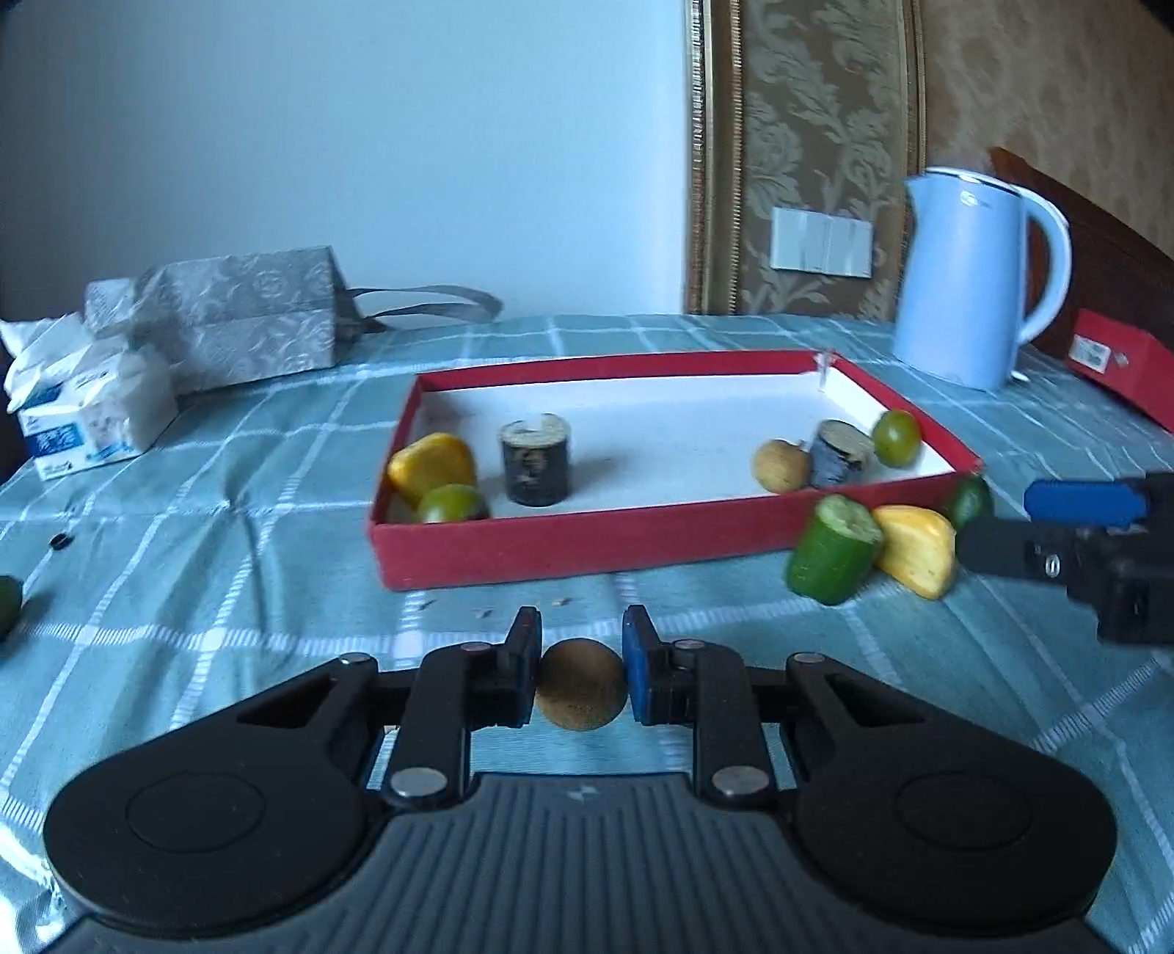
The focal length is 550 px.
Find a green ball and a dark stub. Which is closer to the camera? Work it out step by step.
Green ball: at (897, 437), depth ≈ 29.4 cm
Dark stub: at (536, 460), depth ≈ 26.1 cm
Depths: 26.1 < 29.4
Closer: dark stub
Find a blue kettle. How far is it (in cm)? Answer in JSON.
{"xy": [969, 279], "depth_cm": 43.5}
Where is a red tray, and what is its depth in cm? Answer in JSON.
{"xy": [587, 550], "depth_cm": 22.3}
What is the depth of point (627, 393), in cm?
38.5
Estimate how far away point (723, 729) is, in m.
0.07
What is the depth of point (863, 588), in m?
0.22
